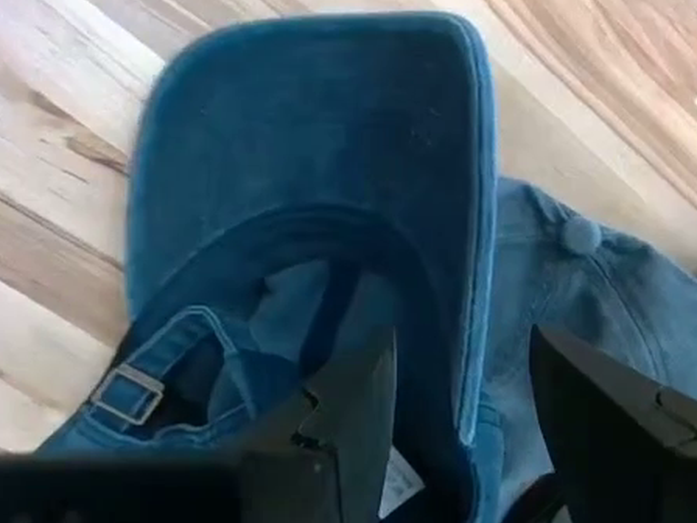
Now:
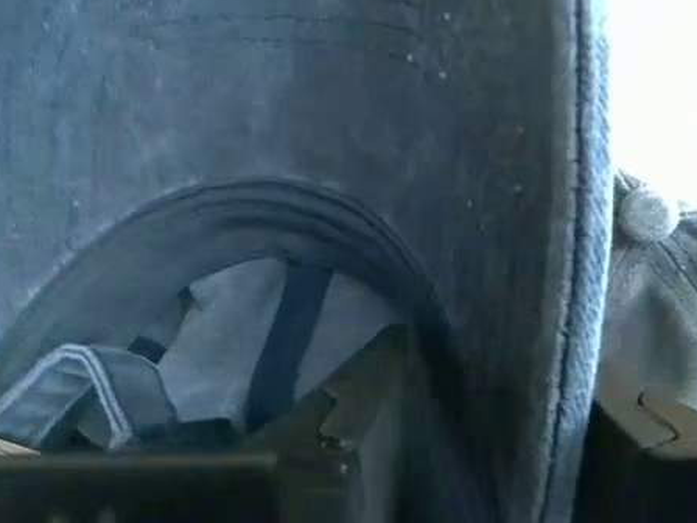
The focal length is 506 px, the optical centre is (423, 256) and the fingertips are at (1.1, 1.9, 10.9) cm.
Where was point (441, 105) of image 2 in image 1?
[428, 160]
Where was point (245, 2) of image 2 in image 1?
[317, 99]
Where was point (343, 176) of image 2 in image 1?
[373, 202]
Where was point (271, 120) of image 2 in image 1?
[331, 169]
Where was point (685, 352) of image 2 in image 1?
[601, 324]
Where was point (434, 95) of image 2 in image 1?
[425, 155]
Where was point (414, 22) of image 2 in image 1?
[415, 112]
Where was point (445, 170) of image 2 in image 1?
[428, 199]
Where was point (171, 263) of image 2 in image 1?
[257, 261]
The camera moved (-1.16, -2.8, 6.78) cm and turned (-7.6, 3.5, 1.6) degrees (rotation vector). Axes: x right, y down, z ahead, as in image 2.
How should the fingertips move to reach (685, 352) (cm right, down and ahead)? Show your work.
Same point in image 1: (601, 324)
Lens distortion: small
With the camera's turn undone = (601, 324) rotated by (7.6, -3.5, -1.6) degrees = (566, 251)
Disparity in x = 566 - 685 = -119 px
Pixels from centre = 566 - 423 = 143 px
Depth = (focal length * move right - pixels from centre * move ahead) / disparity = (506 * (-1.16) - 143 * 6.78) / (-119) = (-586.96 - 969.54) / (-119) = -1556.5 / (-119) = 13.1 cm
Right of the camera = (x - centre x) * depth / focal length = (685 - 423) * 13.1 / 506 = 6.8 cm
Down from the camera = (y - centre y) * depth / focal length = (352 - 256) * 13.1 / 506 = 2.5 cm
From the fingertips = (right, down, depth) - fingertips = (6.8, 2.5, 13.1) - (1.1, 1.9, 10.9) = (5.7, 0.6, 2.2) cm
Between the fingers? no
